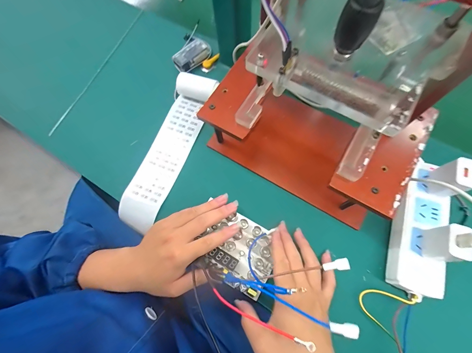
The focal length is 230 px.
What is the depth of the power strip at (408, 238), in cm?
30.2
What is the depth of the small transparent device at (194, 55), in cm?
43.2
